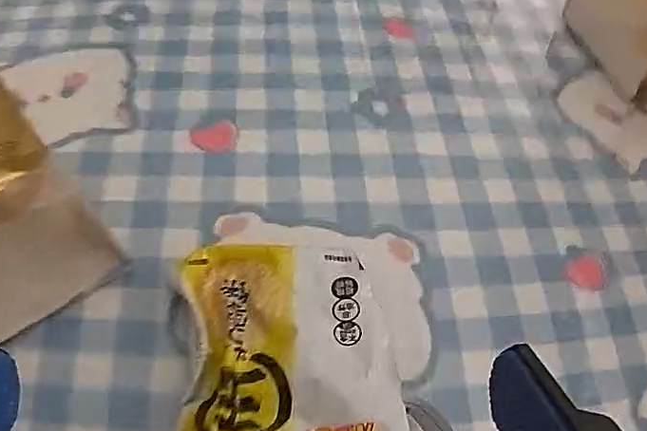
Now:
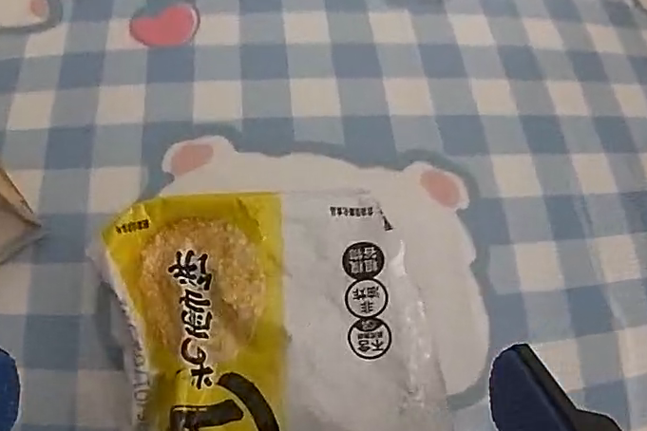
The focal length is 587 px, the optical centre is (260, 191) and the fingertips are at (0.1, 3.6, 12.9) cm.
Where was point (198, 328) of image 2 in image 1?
[238, 325]
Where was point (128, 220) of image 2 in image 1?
[195, 258]
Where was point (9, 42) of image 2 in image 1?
[100, 139]
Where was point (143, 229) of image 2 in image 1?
[204, 264]
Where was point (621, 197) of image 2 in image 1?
[536, 258]
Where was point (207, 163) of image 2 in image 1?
[244, 229]
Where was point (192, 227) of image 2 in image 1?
[235, 265]
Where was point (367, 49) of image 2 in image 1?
[355, 158]
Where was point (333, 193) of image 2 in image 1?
[327, 248]
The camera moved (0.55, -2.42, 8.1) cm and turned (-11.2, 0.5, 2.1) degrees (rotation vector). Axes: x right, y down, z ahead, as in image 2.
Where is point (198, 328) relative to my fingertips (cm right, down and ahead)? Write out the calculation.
Same point in image 1: (238, 325)
Lens distortion: small
Without the rotation = (238, 325) rotated by (11.2, -0.5, -2.1) degrees = (236, 209)
Shift in y = 209 - 328 = -119 px
Pixels from centre = 209 - 191 = 18 px
Depth = (focal length · move down - pixels from centre · move ahead) / shift = (587 · (-2.42) - 18 · 8.1) / (-119) = (-1420.54 - 145.8) / (-119) = -1566.34 / (-119) = 13.2 cm
Right of the camera = (x - centre x) · depth / focal length = (198 - 260) · 13.2 / 587 = -1.4 cm
Down from the camera = (y - centre y) · depth / focal length = (328 - 191) · 13.2 / 587 = 3.1 cm
From the fingertips = (right, down, depth) - fingertips = (-1.4, 3.1, 13.2) - (0.1, 3.6, 12.9) = (-1.5, -0.5, 0.3) cm
Would the fingertips close on that exact spot? yes
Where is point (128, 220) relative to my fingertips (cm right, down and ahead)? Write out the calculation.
Same point in image 1: (195, 258)
Lens distortion: small
Without the rotation = (195, 258) rotated by (11.2, -0.5, -2.1) degrees = (190, 145)
Shift in y = 145 - 220 = -75 px
Pixels from centre = 145 - 191 = -46 px
Depth = (focal length · move down - pixels from centre · move ahead) / shift = (587 · (-2.42) - (-46) · 8.1) / (-75) = (-1420.54 - (-372.6)) / (-75) = -1047.94 / (-75) = 14.0 cm
Right of the camera = (x - centre x) · depth / focal length = (128 - 260) · 14.0 / 587 = -3.1 cm
Down from the camera = (y - centre y) · depth / focal length = (220 - 191) · 14.0 / 587 = 0.7 cm
From the fingertips = (right, down, depth) - fingertips = (-3.1, 0.7, 14.0) - (0.1, 3.6, 12.9) = (-3.2, -2.9, 1.1) cm
Would the fingertips close on that exact spot? no
